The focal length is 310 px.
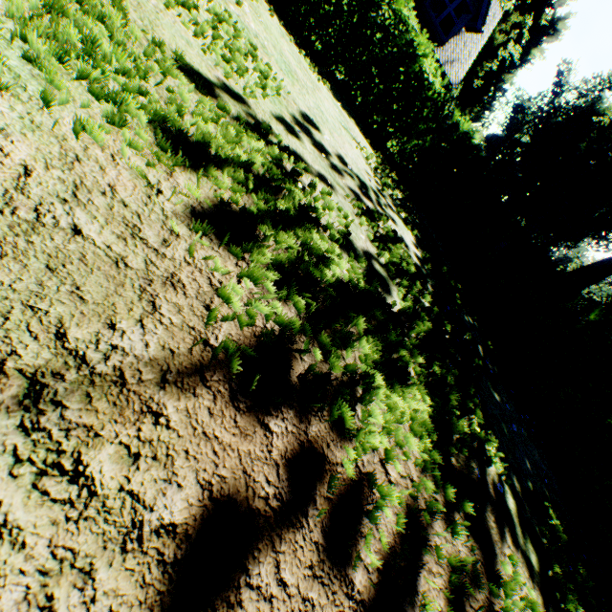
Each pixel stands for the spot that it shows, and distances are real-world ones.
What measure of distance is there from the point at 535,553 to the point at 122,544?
3823mm

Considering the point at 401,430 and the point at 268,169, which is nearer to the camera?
the point at 401,430

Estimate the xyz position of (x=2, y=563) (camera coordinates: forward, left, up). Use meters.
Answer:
(0.70, 0.69, -0.59)

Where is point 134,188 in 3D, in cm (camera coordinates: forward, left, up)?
(154, 86, 59)

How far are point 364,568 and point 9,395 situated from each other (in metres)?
1.61

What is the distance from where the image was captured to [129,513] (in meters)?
0.91

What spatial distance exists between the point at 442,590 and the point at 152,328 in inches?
84.8

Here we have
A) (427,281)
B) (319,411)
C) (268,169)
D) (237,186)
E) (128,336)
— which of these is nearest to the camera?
(128,336)

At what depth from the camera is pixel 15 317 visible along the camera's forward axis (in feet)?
3.05

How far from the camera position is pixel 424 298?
4430mm

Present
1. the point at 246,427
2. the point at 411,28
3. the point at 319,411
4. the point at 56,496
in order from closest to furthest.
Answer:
the point at 56,496
the point at 246,427
the point at 319,411
the point at 411,28

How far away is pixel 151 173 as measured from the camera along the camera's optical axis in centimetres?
168

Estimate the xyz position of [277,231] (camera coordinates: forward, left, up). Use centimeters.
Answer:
(220, 20, 53)

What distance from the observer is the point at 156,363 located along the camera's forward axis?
1189mm

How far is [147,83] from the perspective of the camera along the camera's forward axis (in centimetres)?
208

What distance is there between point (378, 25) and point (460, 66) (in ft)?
39.3

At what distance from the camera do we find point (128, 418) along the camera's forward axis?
1028mm

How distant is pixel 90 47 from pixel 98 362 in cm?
196

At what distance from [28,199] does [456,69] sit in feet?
69.9

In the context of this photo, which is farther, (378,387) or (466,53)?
(466,53)

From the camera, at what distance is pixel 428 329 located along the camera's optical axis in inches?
144

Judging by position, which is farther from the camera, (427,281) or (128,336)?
(427,281)

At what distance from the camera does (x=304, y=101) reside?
487 cm
